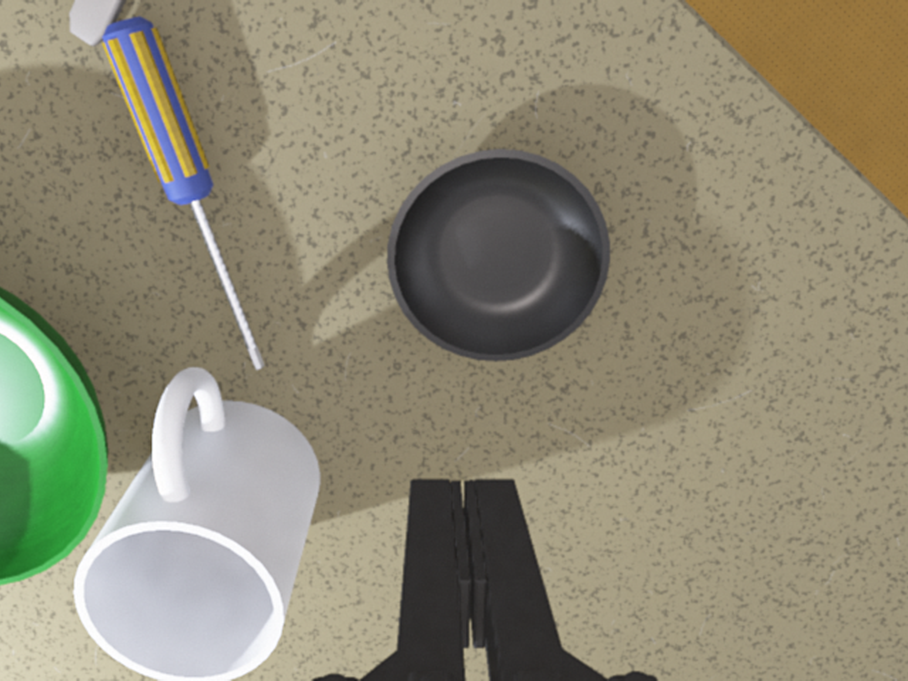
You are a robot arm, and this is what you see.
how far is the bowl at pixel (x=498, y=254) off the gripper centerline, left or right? 0.9 in to the right
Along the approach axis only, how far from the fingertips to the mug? approximately 5.5 in
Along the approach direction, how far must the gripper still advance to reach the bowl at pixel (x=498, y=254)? approximately 6.3 in
